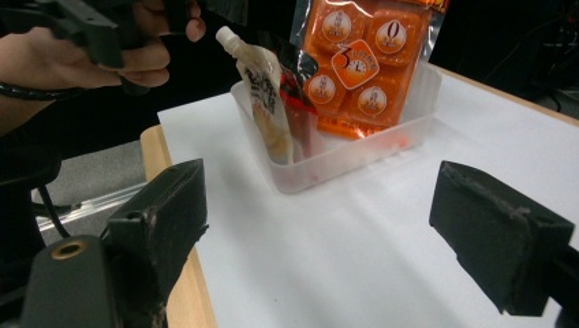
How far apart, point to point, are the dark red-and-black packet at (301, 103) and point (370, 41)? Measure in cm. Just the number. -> 14.0
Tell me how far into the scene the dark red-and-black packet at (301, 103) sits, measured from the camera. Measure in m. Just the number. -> 0.308
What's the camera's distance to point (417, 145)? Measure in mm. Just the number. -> 393
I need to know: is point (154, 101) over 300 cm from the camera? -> No
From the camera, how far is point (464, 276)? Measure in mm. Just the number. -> 252
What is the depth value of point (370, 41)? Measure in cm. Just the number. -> 36.9
